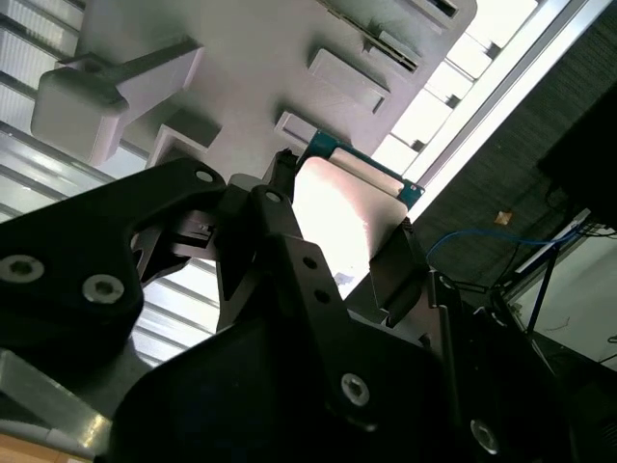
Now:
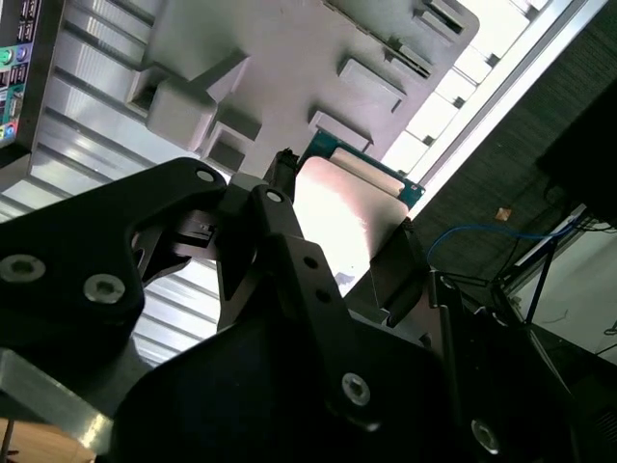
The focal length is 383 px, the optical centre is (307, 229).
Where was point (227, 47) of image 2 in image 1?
[175, 36]
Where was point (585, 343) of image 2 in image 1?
[587, 351]
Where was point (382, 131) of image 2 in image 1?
[363, 134]
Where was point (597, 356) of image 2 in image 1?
[600, 364]
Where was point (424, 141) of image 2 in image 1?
[413, 146]
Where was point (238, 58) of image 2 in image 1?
[185, 48]
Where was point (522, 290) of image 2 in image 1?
[522, 297]
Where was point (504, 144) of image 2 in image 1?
[504, 145]
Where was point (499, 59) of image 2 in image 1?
[501, 49]
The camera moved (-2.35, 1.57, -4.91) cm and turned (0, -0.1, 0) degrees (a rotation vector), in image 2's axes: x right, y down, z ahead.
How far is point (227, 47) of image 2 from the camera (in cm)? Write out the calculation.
Same point in image 1: (175, 36)
Lens distortion: small
Without the rotation = (175, 36) rotated by (0, 0.1, 0) degrees = (176, 36)
Parallax in x = 176 − 227 = -51 px
Pixels from centre = 176 − 307 = -131 px
Depth = (focal length × move right − pixels from centre × move ahead) / parallax = (383 × (-2.35) − (-131) × (-4.91)) / (-51) = (-900.05 − 643.21) / (-51) = -1543.26 / (-51) = 30.3 cm
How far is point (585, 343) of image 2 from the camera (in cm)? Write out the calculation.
Same point in image 1: (587, 351)
Lens distortion: small
Without the rotation = (587, 351) rotated by (0, 0.1, 0) degrees = (588, 351)
Parallax in y = 351 − 343 = 8 px, too small to triangulate
Depth ≈ 140.2 cm
